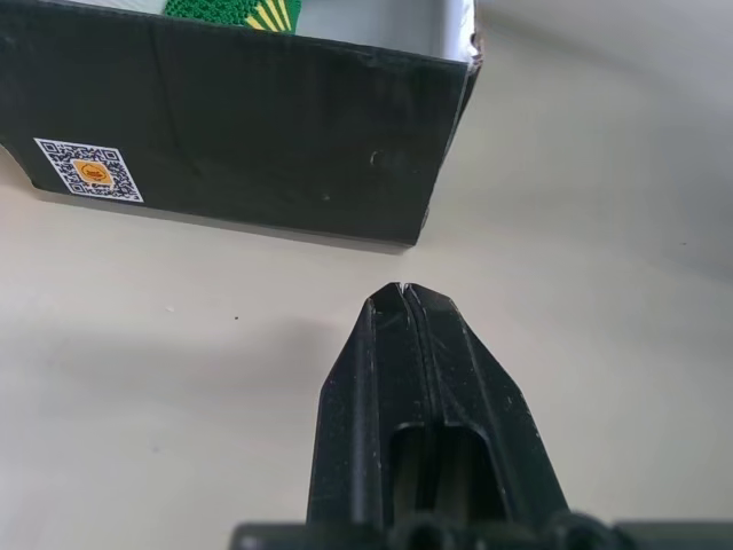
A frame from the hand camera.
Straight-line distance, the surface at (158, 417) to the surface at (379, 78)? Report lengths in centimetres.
about 10.2 cm
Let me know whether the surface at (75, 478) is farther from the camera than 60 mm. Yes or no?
yes
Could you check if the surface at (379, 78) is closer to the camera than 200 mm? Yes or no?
yes
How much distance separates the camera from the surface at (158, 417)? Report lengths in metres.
about 0.118 m
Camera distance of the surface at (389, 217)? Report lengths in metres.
about 0.142 m
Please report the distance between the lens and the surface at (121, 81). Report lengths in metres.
about 0.106 m
